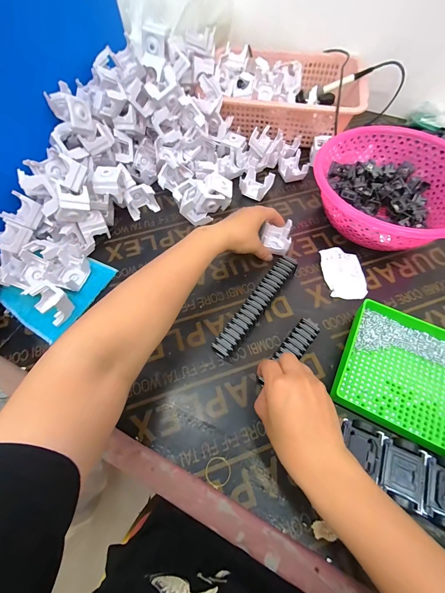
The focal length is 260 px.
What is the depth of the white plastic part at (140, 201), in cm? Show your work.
Opposite edges: (126, 189), (139, 219)
Physical size ≈ 6.3 cm
Size in the image = sqrt((139 - 126)^2 + (219 - 189)^2) = 33 px
Distance from the camera = focal length * physical size / size in the image = 260 * 6.3 / 33 = 49.6 cm
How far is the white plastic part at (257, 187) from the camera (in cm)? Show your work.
Opposite edges: (239, 178), (270, 188)
Physical size ≈ 6.6 cm
Size in the image = sqrt((270 - 239)^2 + (188 - 178)^2) = 33 px
Distance from the camera = focal length * physical size / size in the image = 260 * 6.6 / 33 = 52.0 cm
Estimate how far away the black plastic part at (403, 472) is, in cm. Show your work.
Opposite edges: (386, 439), (421, 514)
Physical size ≈ 8.8 cm
Size in the image = sqrt((421 - 386)^2 + (514 - 439)^2) = 83 px
Distance from the camera = focal length * physical size / size in the image = 260 * 8.8 / 83 = 27.6 cm
